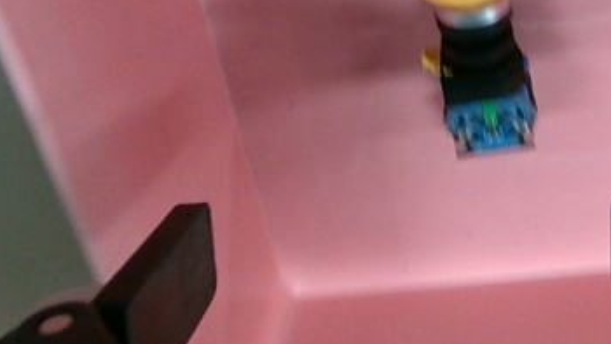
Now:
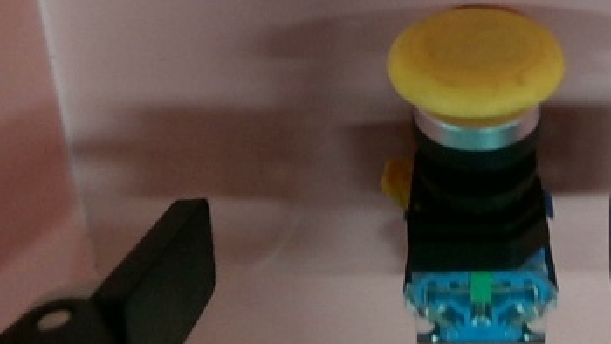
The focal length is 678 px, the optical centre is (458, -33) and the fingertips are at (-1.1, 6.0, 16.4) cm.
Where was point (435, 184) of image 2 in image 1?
[454, 52]
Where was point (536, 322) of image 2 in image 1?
[528, 134]
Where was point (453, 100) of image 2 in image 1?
out of view
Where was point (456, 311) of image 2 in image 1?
[478, 133]
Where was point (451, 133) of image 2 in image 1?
[458, 19]
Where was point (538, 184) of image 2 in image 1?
[516, 45]
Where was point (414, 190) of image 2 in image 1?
[438, 55]
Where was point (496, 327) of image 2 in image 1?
[504, 141]
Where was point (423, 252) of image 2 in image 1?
[452, 96]
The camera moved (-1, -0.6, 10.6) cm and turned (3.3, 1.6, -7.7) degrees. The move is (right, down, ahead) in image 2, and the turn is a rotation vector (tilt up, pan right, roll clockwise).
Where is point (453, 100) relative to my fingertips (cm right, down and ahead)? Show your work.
In image 1: out of view, so can't triangulate
Depth ≈ 14.6 cm
Right of the camera = (x − centre x) × depth / focal length = (453 − 458) × 14.6 / 678 = -0.1 cm
Down from the camera = (y − centre y) × depth / focal length = (100 − (-33)) × 14.6 / 678 = 2.9 cm
From the fingertips = (right, down, depth) − fingertips = (-0.1, 2.9, 14.6) − (-1.1, 6.0, 16.4) = (1.0, -3.1, -1.8) cm
Between the fingers? no
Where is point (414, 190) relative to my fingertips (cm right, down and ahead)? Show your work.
In image 1: (438, 55)
Lens distortion: small
With the camera's turn undone = (438, 55) rotated by (-3.3, -1.6, 7.7) degrees = (404, 90)
Disparity in y = 90 − 190 = -100 px
Pixels from centre = 90 − (-33) = 123 px
Depth = (focal length × move down − pixels from centre × move ahead) / disparity = (678 × (-0.6) − 123 × 10.6) / (-100) = (-406.8 − 1303.8) / (-100) = -1710.6 / (-100) = 17.1 cm
Right of the camera = (x − centre x) × depth / focal length = (414 − 458) × 17.1 / 678 = -1.1 cm
Down from the camera = (y − centre y) × depth / focal length = (190 − (-33)) × 17.1 / 678 = 5.6 cm
From the fingertips = (right, down, depth) − fingertips = (-1.1, 5.6, 17.1) − (-1.1, 6.0, 16.4) = (0.0, -0.4, 0.7) cm
Between the fingers? maybe
